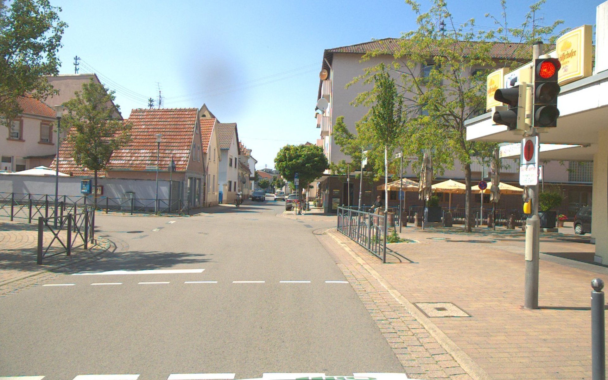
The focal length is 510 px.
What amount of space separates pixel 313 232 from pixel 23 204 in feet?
82.1

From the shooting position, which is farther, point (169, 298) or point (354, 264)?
point (354, 264)

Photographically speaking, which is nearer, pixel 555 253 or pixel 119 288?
pixel 119 288

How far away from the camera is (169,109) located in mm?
41262

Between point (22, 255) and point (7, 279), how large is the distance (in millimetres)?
3344

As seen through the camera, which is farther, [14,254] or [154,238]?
[154,238]

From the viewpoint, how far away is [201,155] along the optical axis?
141ft

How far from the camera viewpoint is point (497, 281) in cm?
825

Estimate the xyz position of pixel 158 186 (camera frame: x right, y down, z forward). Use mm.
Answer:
(-9759, -18, 33251)

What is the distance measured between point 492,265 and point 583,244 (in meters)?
6.52

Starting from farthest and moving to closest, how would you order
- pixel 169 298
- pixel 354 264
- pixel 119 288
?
pixel 354 264 → pixel 119 288 → pixel 169 298

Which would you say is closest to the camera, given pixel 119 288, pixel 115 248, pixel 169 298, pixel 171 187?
pixel 169 298

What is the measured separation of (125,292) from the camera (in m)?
7.48

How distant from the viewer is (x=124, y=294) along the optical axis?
23.9ft

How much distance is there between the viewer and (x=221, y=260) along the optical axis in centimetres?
1121

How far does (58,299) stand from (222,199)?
163ft

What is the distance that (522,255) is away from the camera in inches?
463

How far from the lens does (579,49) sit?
27.5 ft

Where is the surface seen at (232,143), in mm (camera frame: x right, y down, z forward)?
(-8998, -4877, 60310)

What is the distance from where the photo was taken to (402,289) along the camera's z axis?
775 centimetres

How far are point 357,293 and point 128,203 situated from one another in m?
28.8

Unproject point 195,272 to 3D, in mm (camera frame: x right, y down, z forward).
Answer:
(-2094, 1498, 9437)

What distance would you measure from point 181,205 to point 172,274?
1116 inches
